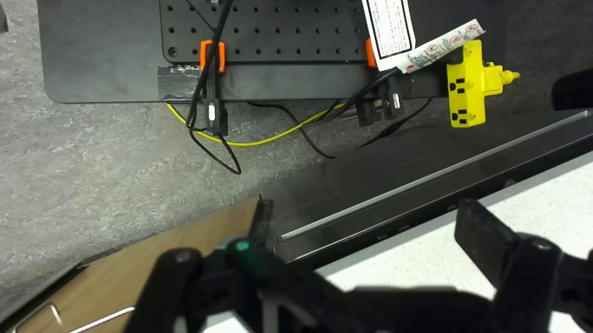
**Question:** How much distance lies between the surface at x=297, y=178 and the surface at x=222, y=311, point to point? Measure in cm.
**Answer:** Around 96.4 cm

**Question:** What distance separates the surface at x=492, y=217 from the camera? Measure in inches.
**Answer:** Around 5.3 in

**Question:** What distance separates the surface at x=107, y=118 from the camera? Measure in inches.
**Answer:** Around 46.6 in

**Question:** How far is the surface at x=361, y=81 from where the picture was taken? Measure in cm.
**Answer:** Around 46.0 cm

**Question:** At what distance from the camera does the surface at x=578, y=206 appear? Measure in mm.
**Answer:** Around 392 mm

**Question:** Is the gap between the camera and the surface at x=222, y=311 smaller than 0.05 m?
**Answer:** No

